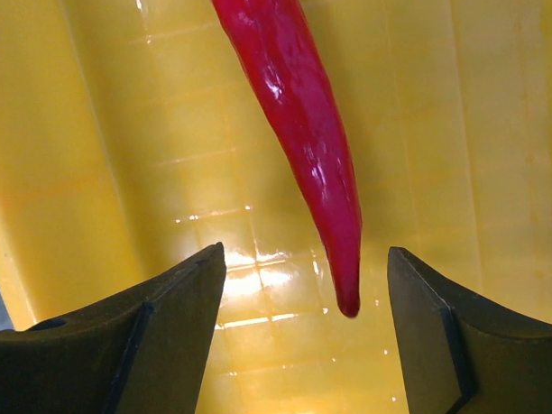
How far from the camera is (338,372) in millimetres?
197

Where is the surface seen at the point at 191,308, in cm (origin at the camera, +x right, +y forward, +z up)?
(-2.4, 11.5, -2.9)

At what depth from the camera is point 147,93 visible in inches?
7.06

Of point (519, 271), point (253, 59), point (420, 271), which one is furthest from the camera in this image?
point (519, 271)

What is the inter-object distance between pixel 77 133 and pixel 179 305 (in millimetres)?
103

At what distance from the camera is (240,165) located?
180 millimetres

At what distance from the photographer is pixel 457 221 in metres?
0.169

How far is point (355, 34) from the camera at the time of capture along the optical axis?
15.9 cm

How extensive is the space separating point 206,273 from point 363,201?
81 mm

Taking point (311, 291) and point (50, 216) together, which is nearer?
point (50, 216)

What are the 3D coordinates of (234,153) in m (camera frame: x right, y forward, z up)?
(-0.018, 0.179, 0.024)

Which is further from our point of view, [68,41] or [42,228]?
[68,41]

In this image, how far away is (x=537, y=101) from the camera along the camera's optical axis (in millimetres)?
152

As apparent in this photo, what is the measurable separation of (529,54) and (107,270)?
0.651 feet

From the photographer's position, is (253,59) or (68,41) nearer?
(253,59)

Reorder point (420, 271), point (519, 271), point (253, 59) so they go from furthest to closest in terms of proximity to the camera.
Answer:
point (519, 271), point (253, 59), point (420, 271)

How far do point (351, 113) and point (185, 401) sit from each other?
0.124m

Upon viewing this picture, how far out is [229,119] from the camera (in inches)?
6.94

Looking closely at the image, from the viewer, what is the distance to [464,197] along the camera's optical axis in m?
0.166

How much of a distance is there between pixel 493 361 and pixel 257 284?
0.471 ft

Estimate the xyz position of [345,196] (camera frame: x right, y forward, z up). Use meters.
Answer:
(0.027, 0.147, 0.004)

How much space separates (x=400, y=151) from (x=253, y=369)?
13.1 cm

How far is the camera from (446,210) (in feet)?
0.555
